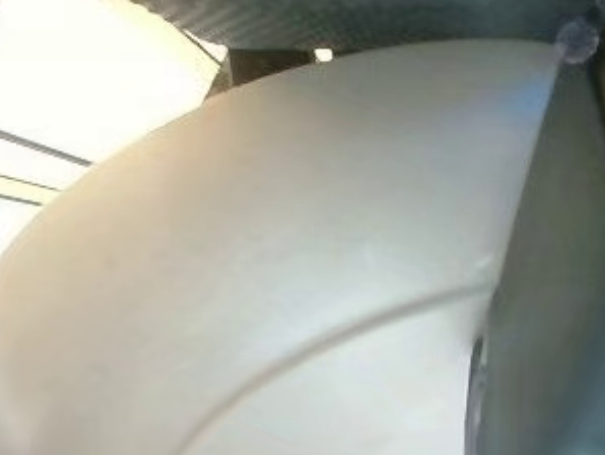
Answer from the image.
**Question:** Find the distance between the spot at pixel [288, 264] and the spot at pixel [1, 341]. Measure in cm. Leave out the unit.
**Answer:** 5.6

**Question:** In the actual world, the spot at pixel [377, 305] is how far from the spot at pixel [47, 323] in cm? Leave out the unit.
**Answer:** 5.4

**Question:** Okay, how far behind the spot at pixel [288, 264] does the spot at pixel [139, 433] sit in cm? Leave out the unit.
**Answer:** 2.8

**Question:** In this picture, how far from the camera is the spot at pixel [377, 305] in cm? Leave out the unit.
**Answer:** 9.5

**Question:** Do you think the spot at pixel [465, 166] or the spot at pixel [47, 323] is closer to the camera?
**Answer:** spot at pixel [465, 166]

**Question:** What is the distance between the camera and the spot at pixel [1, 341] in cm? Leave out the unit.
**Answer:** 12.1

